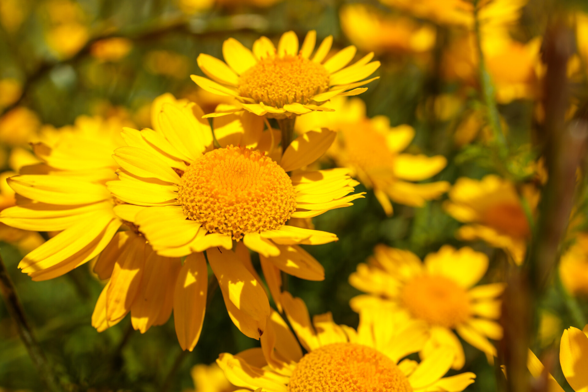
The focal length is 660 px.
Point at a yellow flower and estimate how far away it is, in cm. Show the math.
Position in the image: (228, 200)
Endpoints: (123, 147), (327, 242)
Apparent size = √((327 - 123)² + (242 - 147)²) = 225 px
Actual size ≈ 2.8 cm
Depth = focal length × actual size / apparent size = 660 × 2.8 / 225 = 8.2 cm
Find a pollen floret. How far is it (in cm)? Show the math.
Position in the image: (236, 192)
Endpoints: (180, 186), (295, 198)
Apparent size = √((295 - 180)² + (198 - 186)²) = 116 px
Actual size ≈ 1.4 cm
Depth = focal length × actual size / apparent size = 660 × 1.4 / 116 = 8.0 cm
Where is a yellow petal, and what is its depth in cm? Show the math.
Position in the image: (190, 301)
Endpoints: (185, 349), (194, 254)
Apparent size = √((194 - 185)² + (349 - 254)²) = 95 px
Actual size ≈ 1.1 cm
Depth = focal length × actual size / apparent size = 660 × 1.1 / 95 = 7.6 cm
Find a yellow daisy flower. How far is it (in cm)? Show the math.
Position in the image: (283, 76)
Endpoints: (191, 77), (378, 65)
Apparent size = √((378 - 191)² + (77 - 65)²) = 187 px
Actual size ≈ 2.5 cm
Depth = focal length × actual size / apparent size = 660 × 2.5 / 187 = 8.8 cm
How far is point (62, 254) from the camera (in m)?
0.080
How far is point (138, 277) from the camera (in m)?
0.081
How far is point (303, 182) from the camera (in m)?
0.085
